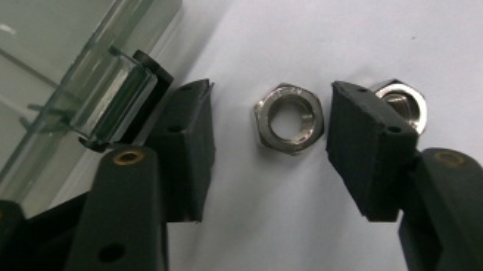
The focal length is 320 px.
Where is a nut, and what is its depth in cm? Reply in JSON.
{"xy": [286, 96], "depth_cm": 9.8}
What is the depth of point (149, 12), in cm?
7.5
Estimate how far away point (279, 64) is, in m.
0.109
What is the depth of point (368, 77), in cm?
11.3
